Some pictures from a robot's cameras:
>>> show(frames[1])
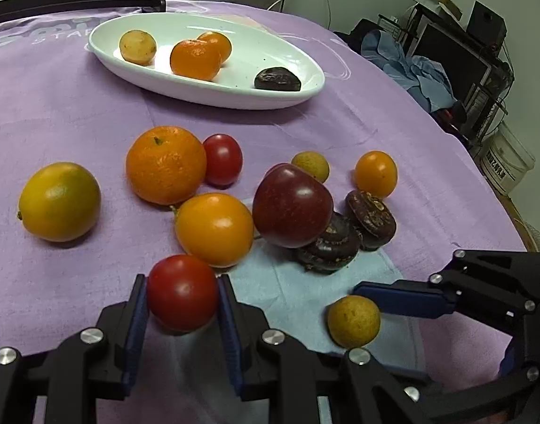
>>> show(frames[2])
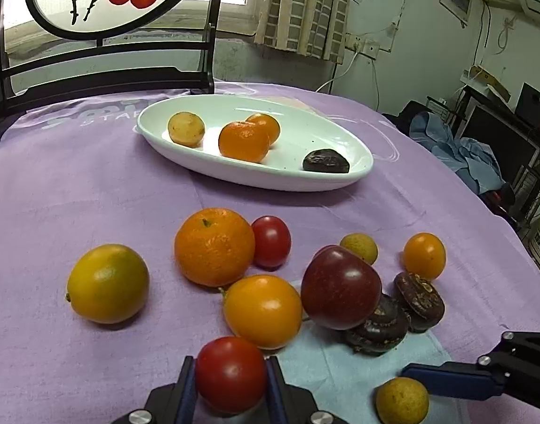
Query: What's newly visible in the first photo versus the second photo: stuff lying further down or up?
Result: down
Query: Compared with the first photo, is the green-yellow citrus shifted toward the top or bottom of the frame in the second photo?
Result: bottom
